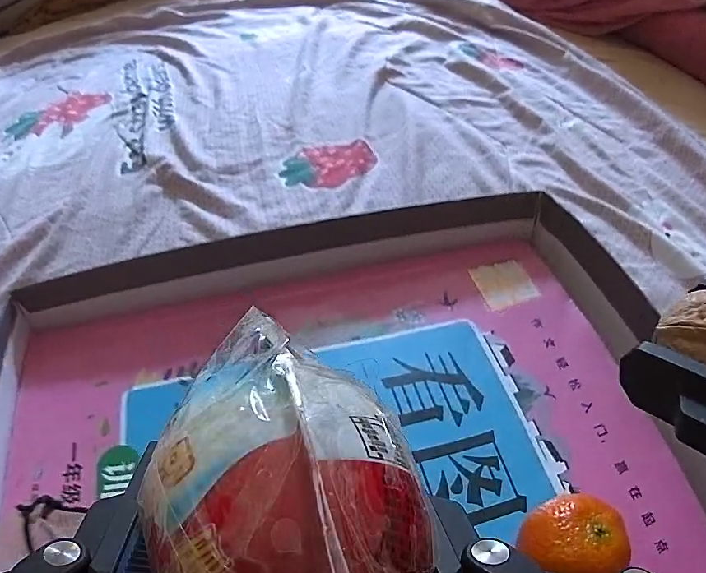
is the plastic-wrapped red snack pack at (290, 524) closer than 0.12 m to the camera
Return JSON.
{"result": true}
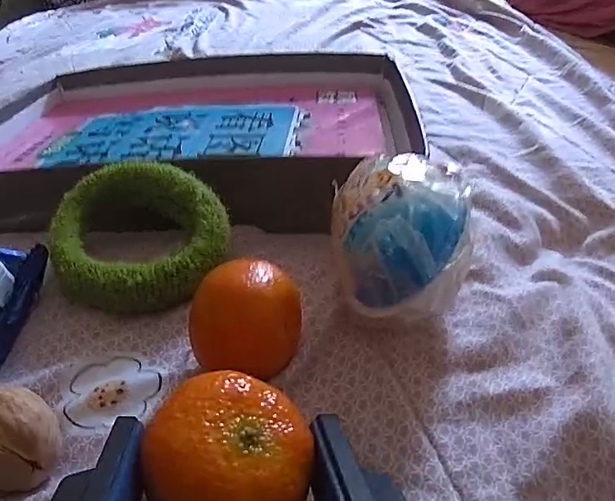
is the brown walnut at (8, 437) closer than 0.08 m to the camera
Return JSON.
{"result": false}
